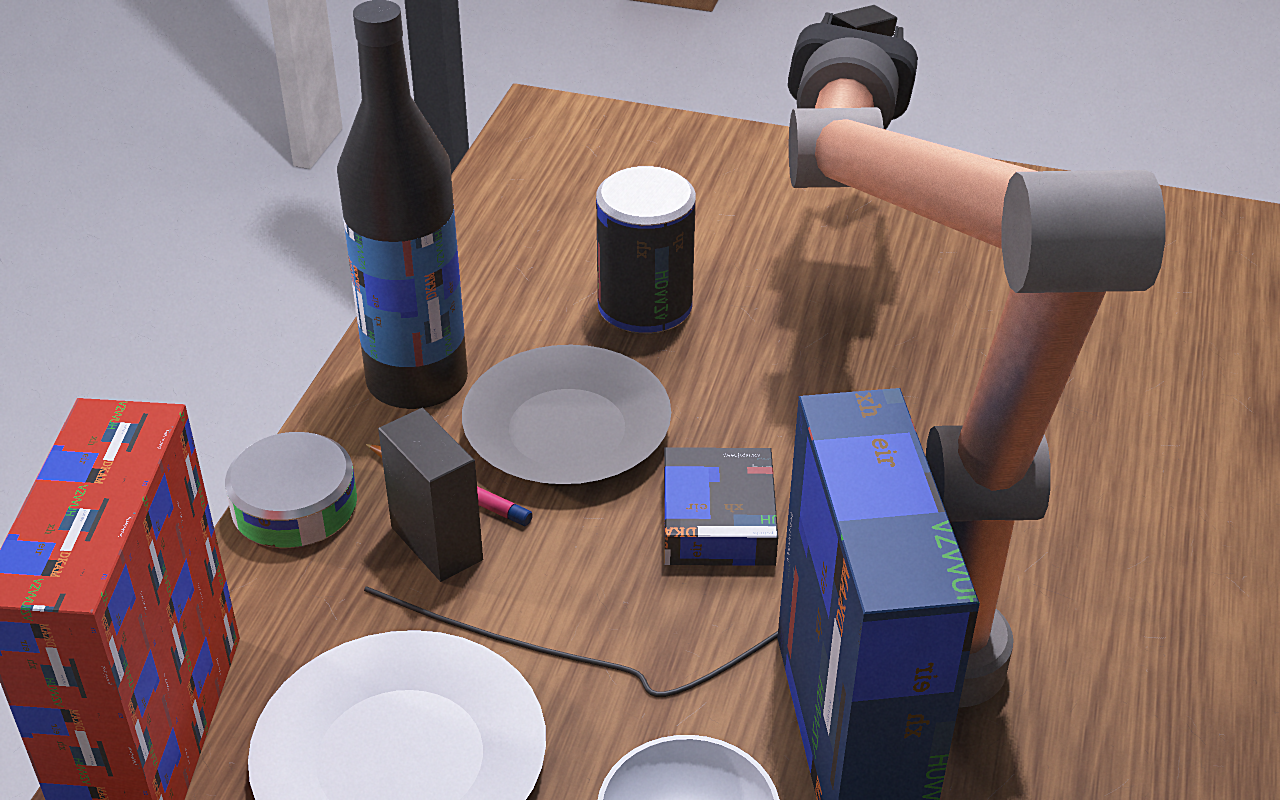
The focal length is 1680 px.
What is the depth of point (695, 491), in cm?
112.4
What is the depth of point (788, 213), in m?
1.416
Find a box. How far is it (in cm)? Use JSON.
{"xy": [431, 493], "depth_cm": 104.6}
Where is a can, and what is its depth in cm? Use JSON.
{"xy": [645, 249], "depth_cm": 123.6}
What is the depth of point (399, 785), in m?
0.975
